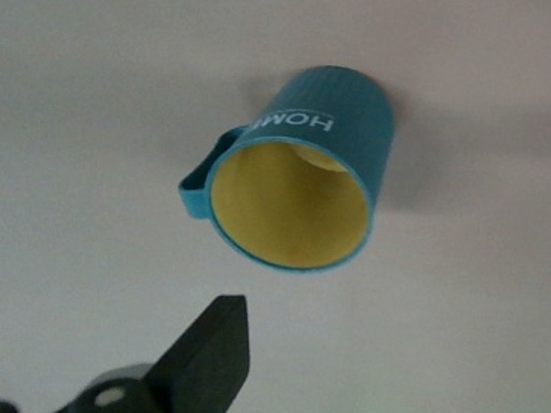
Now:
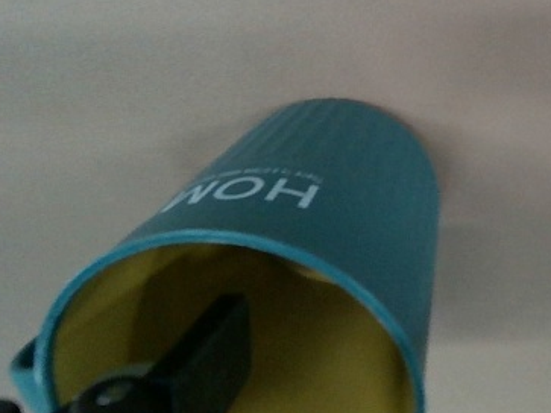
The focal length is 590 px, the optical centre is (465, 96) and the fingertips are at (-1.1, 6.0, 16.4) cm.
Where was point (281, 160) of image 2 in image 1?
[315, 105]
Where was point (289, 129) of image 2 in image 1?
[317, 86]
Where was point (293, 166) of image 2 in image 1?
[321, 109]
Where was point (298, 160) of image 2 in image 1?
[323, 106]
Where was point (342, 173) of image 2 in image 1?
[345, 117]
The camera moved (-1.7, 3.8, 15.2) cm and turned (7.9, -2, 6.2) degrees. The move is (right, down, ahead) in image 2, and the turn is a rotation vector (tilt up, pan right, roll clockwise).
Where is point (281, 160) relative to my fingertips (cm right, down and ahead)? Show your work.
Match in image 1: (315, 105)
Lens distortion: small
Without the rotation = (315, 105) rotated by (-7.9, 2, -6.2) degrees = (341, 202)
Disparity in x = 341 - 281 = 60 px
Pixels from centre = 341 - 465 = -124 px
Depth = (focal length * move right - pixels from centre * move ahead) / disparity = (590 * (-1.7) - (-124) * 15.2) / 60 = (-1003 - (-1884.8)) / 60 = 881.8 / 60 = 14.7 cm
Right of the camera = (x - centre x) * depth / focal length = (281 - 465) * 14.7 / 590 = -4.6 cm
Down from the camera = (y - centre y) * depth / focal length = (160 - 96) * 14.7 / 590 = 1.6 cm
Offset = (right, down, depth) - fingertips = (-4.6, 1.6, 14.7) - (-1.1, 6.0, 16.4) = (-3.5, -4.4, -1.7) cm
Would closing now pinch that exact spot? no
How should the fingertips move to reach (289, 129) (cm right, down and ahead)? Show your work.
Match in image 1: (317, 86)
Lens distortion: small
Without the rotation = (317, 86) rotated by (-7.9, 2, -6.2) degrees = (342, 182)
Disparity in x = 342 - 289 = 53 px
Pixels from centre = 342 - 465 = -123 px
Depth = (focal length * move right - pixels from centre * move ahead) / disparity = (590 * (-1.7) - (-123) * 15.2) / 53 = (-1003 - (-1869.6)) / 53 = 866.6 / 53 = 16.4 cm
Right of the camera = (x - centre x) * depth / focal length = (289 - 465) * 16.4 / 590 = -4.9 cm
Down from the camera = (y - centre y) * depth / focal length = (129 - 96) * 16.4 / 590 = 0.9 cm
Offset = (right, down, depth) - fingertips = (-4.9, 0.9, 16.4) - (-1.1, 6.0, 16.4) = (-3.8, -5.1, 0.0) cm
Would closing now pinch that exact spot? no
